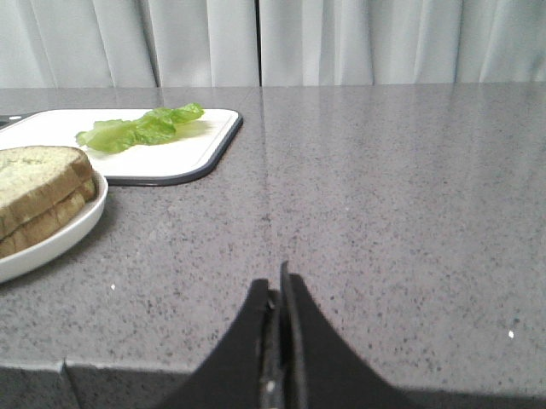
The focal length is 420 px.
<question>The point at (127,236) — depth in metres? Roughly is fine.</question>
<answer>0.31 meters</answer>
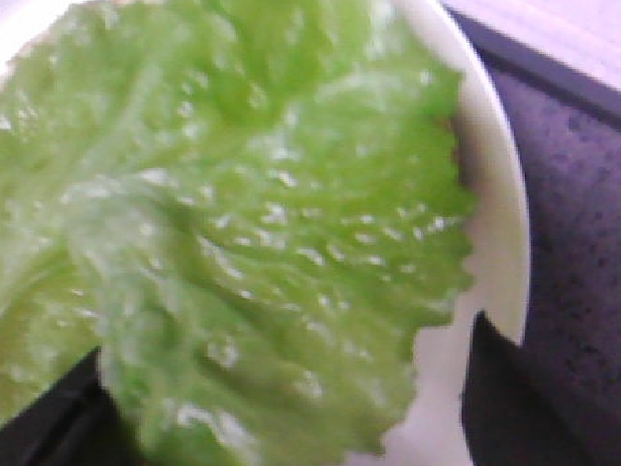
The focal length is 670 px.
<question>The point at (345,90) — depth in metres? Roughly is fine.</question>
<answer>0.13 meters</answer>
